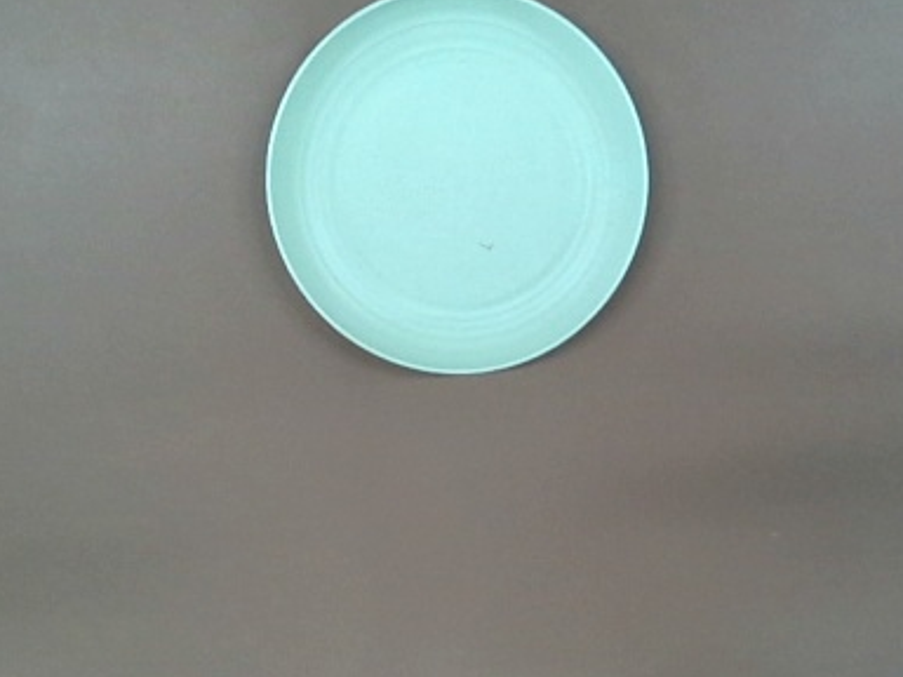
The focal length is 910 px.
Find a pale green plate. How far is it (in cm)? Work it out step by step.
Pixel: (457, 161)
Endpoints: (266, 179), (647, 179)
Size in pixels = 647 − 266 = 381 px
Physical size ≈ 22.7 cm
Distance from the camera = focal length × physical size / size in pixels = 910 × 22.7 / 381 = 54.2 cm
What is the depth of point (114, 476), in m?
0.60
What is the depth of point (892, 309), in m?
0.58
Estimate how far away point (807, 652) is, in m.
0.64
